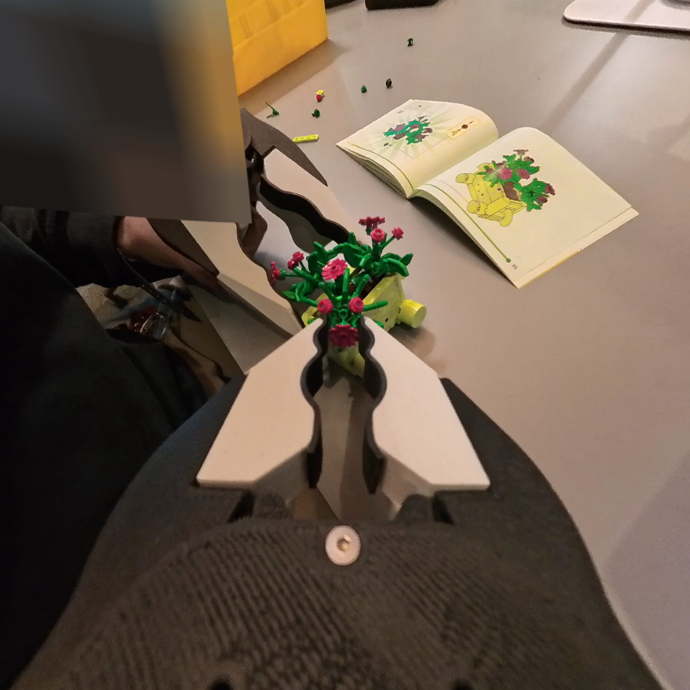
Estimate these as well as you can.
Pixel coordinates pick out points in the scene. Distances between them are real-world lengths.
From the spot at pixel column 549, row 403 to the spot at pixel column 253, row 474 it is 168 mm.
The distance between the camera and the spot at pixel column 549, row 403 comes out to 163 mm.
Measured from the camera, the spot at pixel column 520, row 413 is 165 mm away.
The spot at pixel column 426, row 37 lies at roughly 400 mm from the camera.
